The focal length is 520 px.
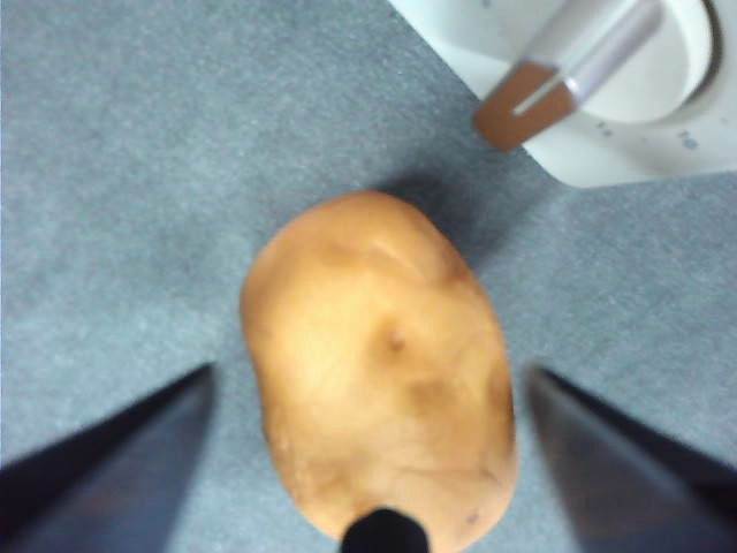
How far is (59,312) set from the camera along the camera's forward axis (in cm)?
14.3

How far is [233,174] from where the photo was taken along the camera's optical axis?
0.147 metres

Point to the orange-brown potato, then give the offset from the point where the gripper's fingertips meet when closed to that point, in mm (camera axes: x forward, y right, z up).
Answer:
[380,358], offset (-31, 1, 9)

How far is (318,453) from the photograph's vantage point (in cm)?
10.5

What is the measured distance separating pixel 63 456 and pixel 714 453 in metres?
0.200

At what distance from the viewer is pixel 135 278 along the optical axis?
0.146 meters

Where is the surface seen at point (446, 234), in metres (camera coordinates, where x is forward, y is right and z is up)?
(0.158, 0.021, 0.012)

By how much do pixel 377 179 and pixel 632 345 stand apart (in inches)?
4.01

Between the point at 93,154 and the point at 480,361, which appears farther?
the point at 93,154

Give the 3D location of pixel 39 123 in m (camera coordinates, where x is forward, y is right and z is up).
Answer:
(0.138, -0.089, 0.040)

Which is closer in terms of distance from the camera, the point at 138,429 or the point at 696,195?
the point at 138,429

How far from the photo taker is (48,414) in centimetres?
14.5

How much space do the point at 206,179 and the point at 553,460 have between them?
0.115 metres

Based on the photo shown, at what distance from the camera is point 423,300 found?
10.4 cm

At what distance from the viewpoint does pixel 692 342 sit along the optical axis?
0.584ft

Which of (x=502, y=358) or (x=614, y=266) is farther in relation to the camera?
(x=614, y=266)

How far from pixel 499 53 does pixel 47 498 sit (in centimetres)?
10.7

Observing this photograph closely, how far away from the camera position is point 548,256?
16.6 centimetres
